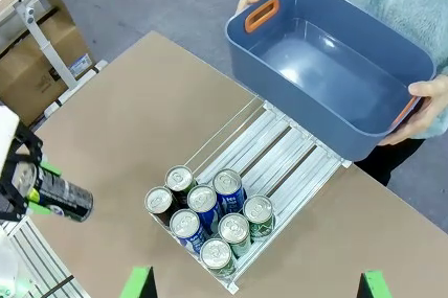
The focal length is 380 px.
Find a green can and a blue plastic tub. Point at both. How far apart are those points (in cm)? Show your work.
Green can: pixel (259, 211), depth ≈ 63.0 cm
Blue plastic tub: pixel (310, 53), depth ≈ 66.7 cm
Offset across the image ≈ 30.1 cm
Depth offset = 66.7 − 63.0 = 3.7 cm
Straight-line distance = √(offset across the image² + depth offset²) = √(30.1² + 3.7²) = 30.3 cm
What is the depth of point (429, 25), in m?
0.57
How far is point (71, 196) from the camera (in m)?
0.50
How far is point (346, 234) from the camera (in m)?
0.75
